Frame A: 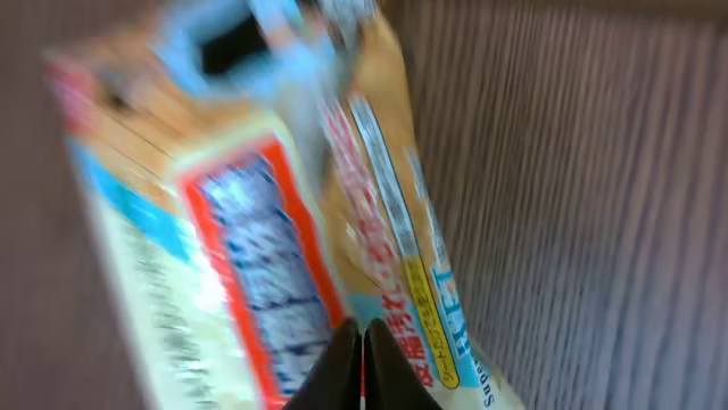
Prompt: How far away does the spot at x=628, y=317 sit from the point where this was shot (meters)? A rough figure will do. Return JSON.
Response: {"estimate_m": 0.14}

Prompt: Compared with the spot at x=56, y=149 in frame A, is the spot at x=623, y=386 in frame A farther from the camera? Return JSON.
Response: {"estimate": false}

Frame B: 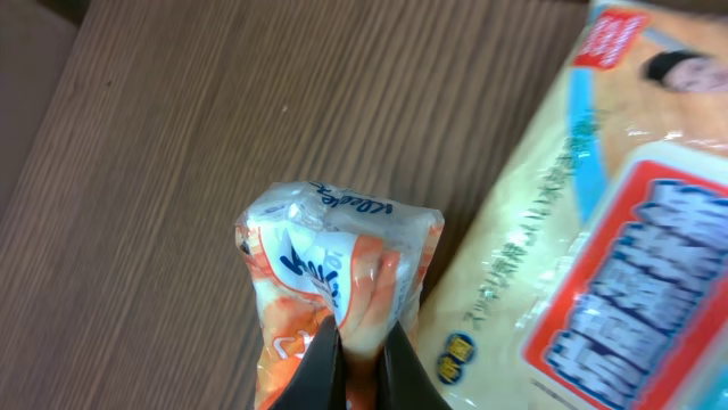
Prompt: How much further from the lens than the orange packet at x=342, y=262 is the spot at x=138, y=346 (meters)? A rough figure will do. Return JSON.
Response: {"estimate_m": 0.15}

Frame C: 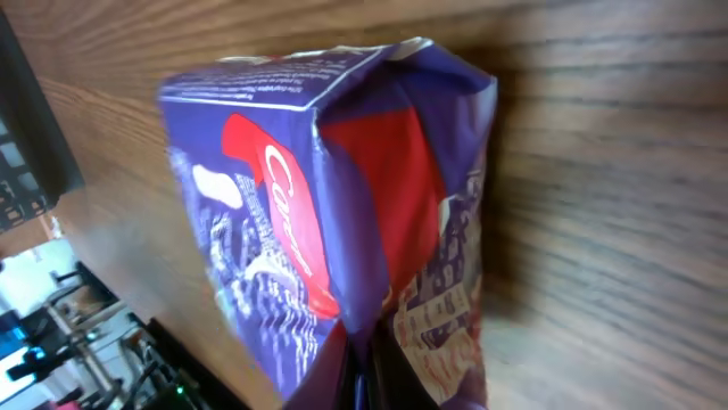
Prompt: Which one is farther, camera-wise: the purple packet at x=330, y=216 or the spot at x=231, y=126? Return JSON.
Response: {"estimate": "spot at x=231, y=126"}

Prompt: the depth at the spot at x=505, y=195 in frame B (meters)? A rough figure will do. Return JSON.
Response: {"estimate_m": 0.16}

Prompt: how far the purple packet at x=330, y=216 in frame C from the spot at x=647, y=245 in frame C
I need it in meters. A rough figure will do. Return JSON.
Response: {"estimate_m": 0.09}

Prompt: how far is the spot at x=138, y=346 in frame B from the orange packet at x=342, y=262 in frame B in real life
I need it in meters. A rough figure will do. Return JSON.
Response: {"estimate_m": 0.22}

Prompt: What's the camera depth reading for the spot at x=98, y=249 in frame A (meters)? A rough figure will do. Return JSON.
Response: {"estimate_m": 0.16}

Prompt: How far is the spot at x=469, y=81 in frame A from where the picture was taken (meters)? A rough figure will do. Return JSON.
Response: {"estimate_m": 0.15}

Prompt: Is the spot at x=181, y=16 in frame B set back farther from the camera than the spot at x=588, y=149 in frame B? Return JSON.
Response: {"estimate": true}

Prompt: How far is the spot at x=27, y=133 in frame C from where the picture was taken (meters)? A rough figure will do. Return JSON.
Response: {"estimate_m": 0.41}

